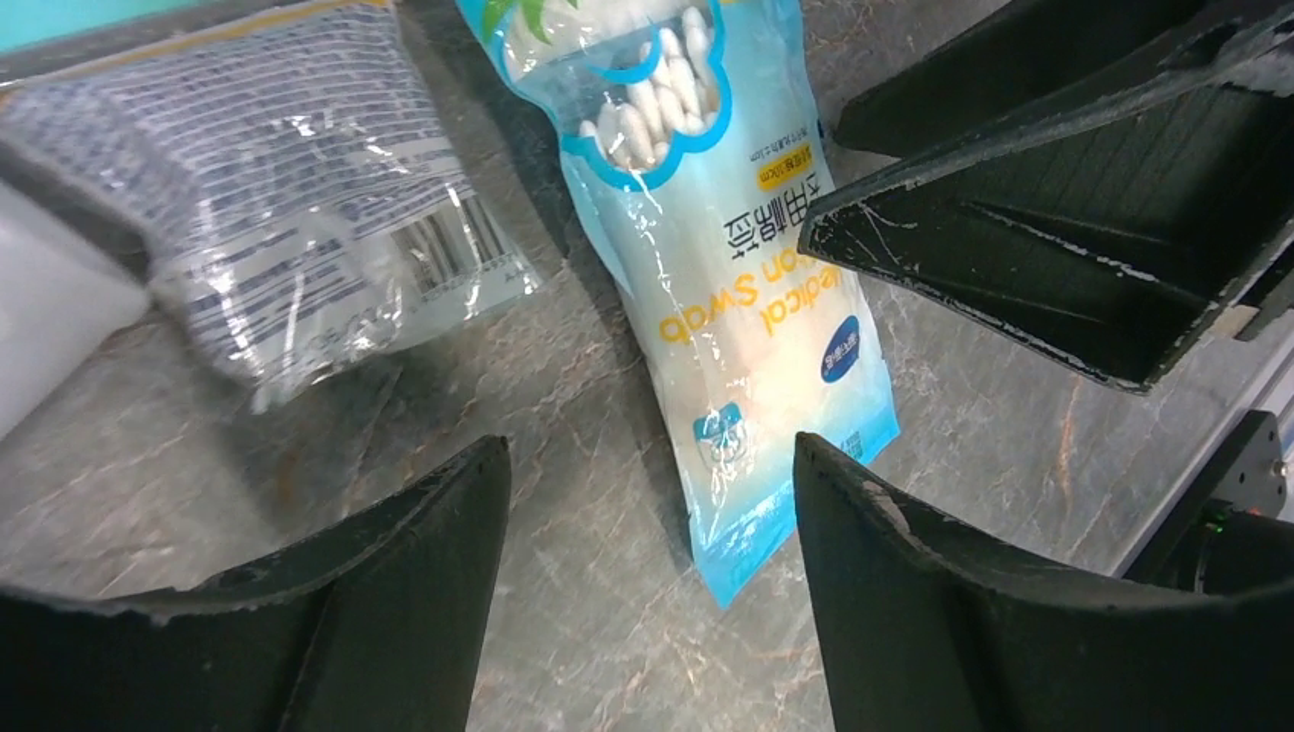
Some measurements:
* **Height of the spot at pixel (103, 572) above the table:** 0.0 centimetres
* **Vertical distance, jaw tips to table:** 2.7 centimetres
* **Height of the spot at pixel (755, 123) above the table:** 1.9 centimetres
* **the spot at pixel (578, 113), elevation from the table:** 1.9 centimetres
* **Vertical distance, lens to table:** 15.6 centimetres
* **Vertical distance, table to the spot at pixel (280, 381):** 2.3 centimetres
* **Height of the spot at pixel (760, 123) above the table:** 1.9 centimetres
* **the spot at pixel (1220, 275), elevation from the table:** 10.2 centimetres
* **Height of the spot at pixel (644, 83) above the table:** 2.0 centimetres
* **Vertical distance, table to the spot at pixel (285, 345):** 2.4 centimetres
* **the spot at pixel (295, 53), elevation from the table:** 1.7 centimetres
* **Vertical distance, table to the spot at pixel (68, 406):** 0.0 centimetres
